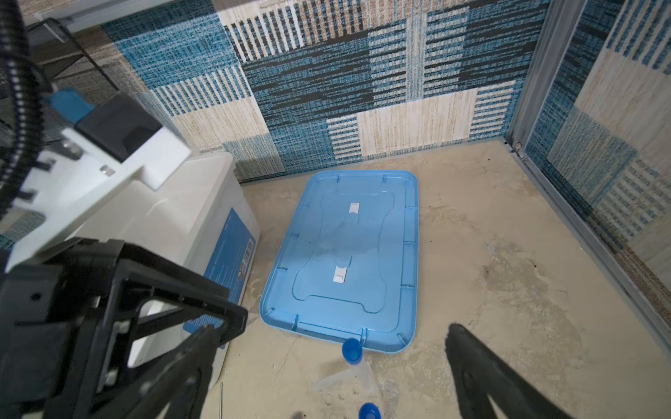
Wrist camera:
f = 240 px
Operator: In this wrist-cam shot, is the blue lid at (341, 285) on the left or the right side of the fingers?
Robot: right
Operator: By how much should the gripper move forward to bring its tips level with the blue lid at (341, 285)?
Robot: approx. 23.1 centimetres
